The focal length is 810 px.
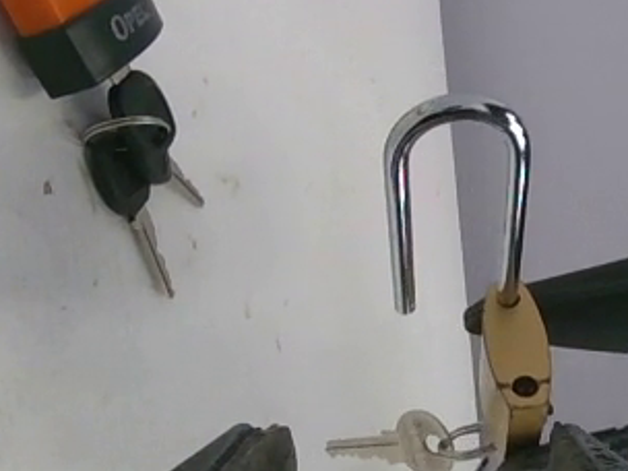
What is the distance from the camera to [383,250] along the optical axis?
48.6 cm

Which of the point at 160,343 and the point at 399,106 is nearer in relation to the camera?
the point at 160,343

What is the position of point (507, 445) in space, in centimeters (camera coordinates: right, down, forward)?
(3.9, 4.2, 15.7)

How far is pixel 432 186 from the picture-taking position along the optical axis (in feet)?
2.019

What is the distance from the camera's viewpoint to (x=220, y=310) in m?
0.303

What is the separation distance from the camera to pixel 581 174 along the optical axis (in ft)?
2.273

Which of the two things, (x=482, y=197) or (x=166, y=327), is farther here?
(x=482, y=197)

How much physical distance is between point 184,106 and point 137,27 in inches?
2.67

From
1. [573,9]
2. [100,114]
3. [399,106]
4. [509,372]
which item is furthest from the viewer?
[573,9]

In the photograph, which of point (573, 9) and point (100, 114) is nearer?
point (100, 114)

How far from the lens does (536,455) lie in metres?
0.157

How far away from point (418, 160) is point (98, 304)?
14.89 inches

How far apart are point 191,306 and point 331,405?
0.131 metres

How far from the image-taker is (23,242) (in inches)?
8.50

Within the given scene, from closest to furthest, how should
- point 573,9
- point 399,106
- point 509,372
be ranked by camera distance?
1. point 509,372
2. point 399,106
3. point 573,9

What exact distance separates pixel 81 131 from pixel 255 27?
0.134 meters

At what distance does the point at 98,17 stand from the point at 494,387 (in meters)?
0.137

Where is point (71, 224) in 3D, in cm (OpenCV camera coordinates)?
(-6.6, -0.2, 23.3)

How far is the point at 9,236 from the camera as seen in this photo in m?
0.211

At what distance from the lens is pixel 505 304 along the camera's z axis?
0.535 ft

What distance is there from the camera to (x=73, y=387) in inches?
8.85

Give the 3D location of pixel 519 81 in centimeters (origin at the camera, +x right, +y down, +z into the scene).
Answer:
(17.9, -13.3, 70.9)
